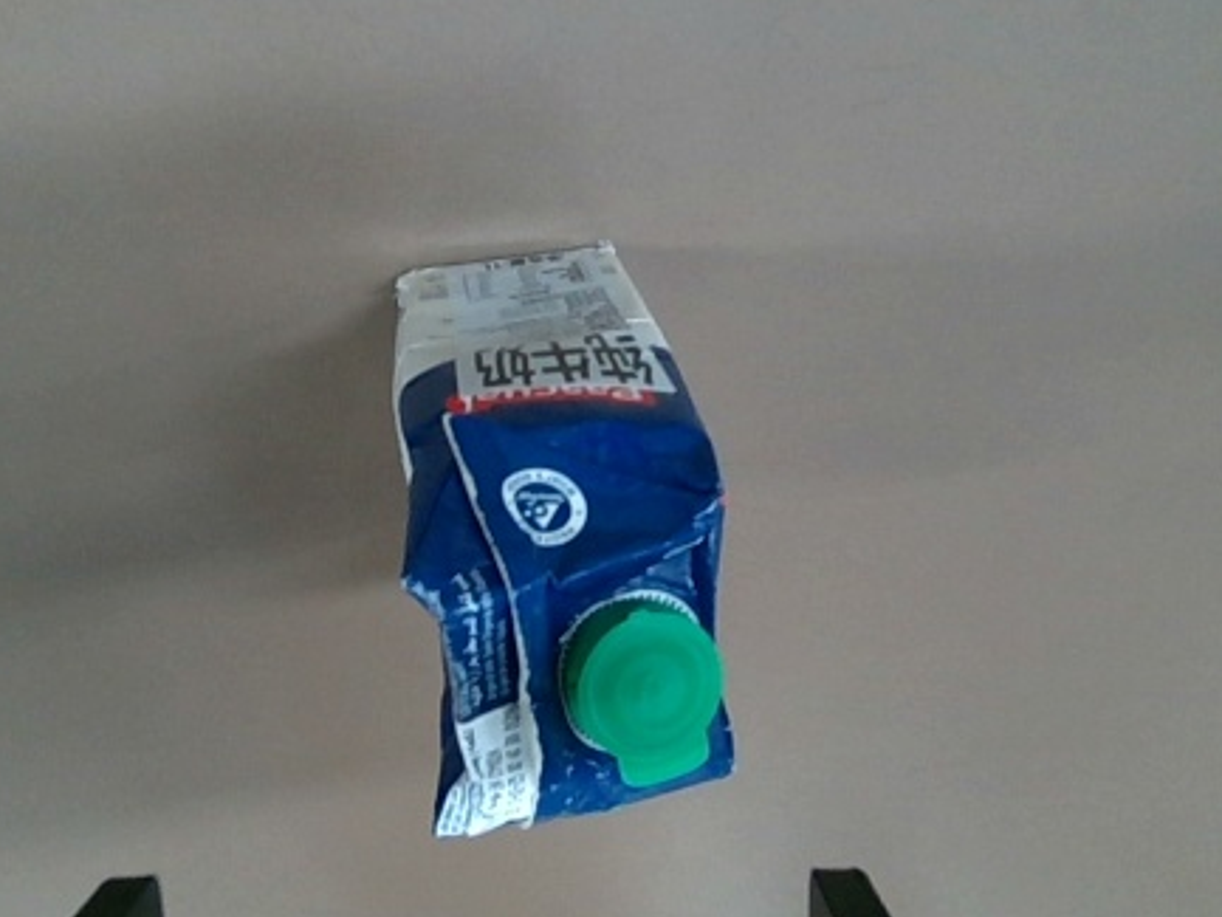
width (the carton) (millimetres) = 65
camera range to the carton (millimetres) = 215
